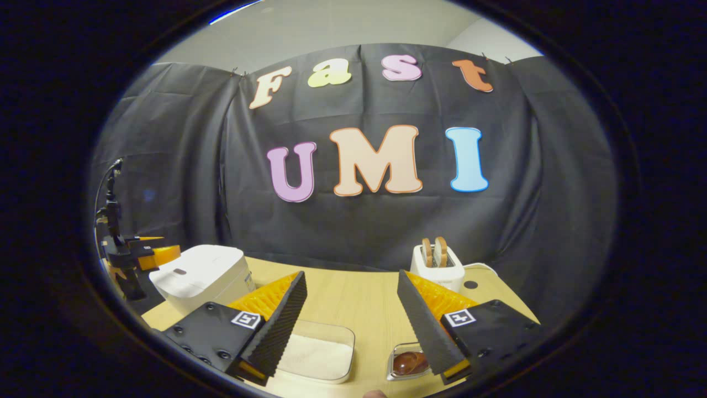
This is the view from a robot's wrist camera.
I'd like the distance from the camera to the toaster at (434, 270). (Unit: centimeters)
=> ~36.9 centimeters
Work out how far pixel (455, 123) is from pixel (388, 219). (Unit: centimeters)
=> ~55.7 centimeters
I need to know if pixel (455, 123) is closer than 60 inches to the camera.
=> yes
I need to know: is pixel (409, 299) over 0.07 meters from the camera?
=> yes
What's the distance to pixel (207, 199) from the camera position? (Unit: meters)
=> ~0.713 meters
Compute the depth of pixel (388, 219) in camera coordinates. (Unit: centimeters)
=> ~71.8 centimeters
